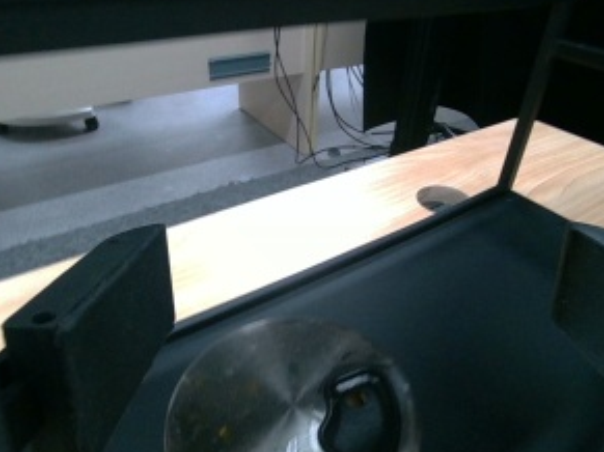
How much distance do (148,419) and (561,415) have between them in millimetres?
195

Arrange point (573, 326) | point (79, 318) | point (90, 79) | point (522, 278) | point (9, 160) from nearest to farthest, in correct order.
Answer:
point (79, 318), point (573, 326), point (522, 278), point (90, 79), point (9, 160)

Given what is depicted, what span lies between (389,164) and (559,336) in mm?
232

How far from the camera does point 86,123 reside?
77.39 inches

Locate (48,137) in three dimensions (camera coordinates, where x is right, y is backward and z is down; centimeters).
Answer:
(-105.1, -188.6, -36.7)

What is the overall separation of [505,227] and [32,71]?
1.202m

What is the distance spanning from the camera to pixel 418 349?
0.245 m

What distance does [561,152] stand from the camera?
456 mm

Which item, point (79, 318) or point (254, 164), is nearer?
point (79, 318)

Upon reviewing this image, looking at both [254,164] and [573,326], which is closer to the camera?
[573,326]

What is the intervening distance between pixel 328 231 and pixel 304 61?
1.314 m

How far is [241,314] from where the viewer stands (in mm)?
259

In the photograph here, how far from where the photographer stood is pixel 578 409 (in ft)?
0.704

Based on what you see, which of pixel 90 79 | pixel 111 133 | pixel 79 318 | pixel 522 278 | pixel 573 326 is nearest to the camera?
pixel 79 318

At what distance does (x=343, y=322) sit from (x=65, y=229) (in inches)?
52.72

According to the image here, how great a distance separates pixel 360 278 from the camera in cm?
28.6

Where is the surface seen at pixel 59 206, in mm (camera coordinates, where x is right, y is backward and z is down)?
(-783, -1470, -64)

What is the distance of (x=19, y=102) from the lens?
1.152 metres

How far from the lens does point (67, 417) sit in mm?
65

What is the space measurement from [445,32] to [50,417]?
57.31 inches

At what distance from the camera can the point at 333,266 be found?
288 mm

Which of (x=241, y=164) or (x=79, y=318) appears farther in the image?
(x=241, y=164)

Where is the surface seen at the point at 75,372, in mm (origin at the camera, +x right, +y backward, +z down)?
(-32, -64, 21)
